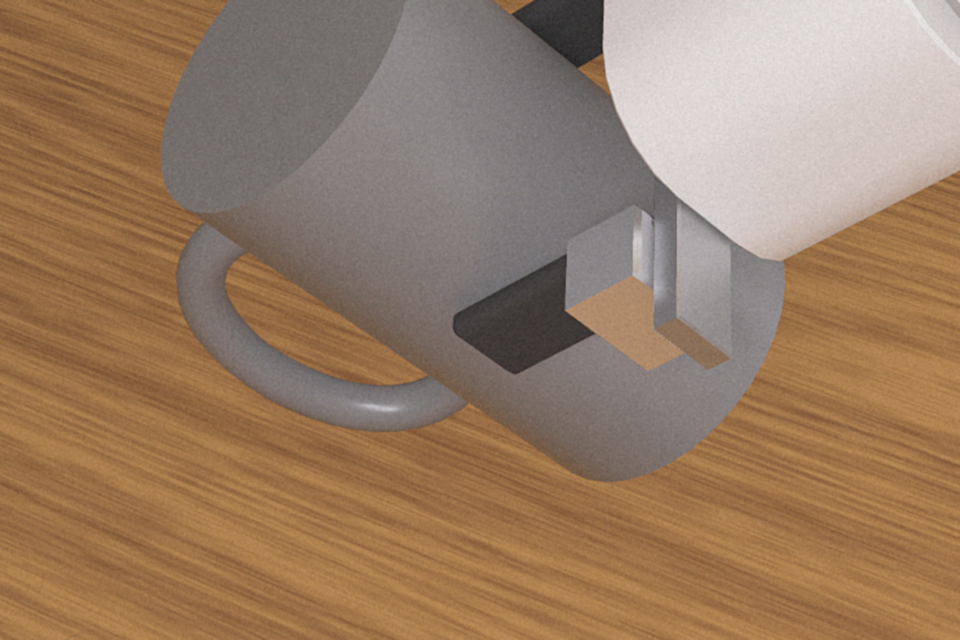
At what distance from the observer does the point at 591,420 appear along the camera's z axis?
51.7cm

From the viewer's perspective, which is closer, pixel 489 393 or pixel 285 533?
pixel 489 393

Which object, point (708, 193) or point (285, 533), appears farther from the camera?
point (285, 533)

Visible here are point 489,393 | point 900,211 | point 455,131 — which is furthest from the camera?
point 900,211

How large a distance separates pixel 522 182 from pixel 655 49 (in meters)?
0.042

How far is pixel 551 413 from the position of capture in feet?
1.694

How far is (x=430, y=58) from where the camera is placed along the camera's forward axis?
0.470 metres

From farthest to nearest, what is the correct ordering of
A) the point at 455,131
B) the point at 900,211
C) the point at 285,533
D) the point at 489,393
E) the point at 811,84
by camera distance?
the point at 900,211 > the point at 285,533 > the point at 489,393 > the point at 455,131 > the point at 811,84

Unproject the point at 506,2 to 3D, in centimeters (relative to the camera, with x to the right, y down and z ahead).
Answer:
(1.2, -14.5, 122.5)

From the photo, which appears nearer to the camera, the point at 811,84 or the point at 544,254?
the point at 811,84

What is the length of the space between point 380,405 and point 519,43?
100 millimetres

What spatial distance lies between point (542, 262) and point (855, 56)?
8.1 cm

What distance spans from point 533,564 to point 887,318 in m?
0.197

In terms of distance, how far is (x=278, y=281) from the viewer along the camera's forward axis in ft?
3.471

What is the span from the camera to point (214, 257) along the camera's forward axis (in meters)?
0.521

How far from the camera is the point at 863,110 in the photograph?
44.3cm

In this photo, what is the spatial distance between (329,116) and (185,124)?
4.7 cm

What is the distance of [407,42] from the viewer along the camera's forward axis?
0.467m

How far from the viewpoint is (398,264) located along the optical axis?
483 millimetres

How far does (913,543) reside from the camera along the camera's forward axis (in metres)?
0.937

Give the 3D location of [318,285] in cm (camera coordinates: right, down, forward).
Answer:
(-3.0, -0.6, 49.3)

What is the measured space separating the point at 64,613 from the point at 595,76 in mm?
387

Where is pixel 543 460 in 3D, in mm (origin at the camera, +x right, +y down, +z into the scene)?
(23, 51, 972)
